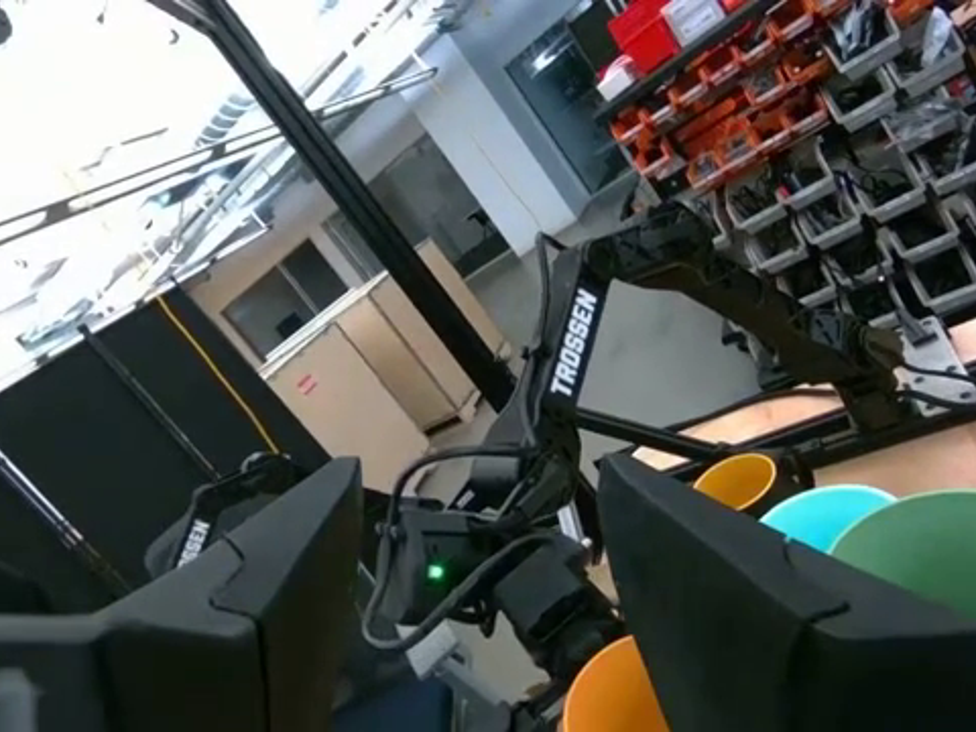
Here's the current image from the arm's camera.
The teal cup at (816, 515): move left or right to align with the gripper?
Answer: Left
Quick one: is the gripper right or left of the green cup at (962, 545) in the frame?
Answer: Left
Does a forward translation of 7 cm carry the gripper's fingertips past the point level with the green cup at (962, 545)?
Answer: No
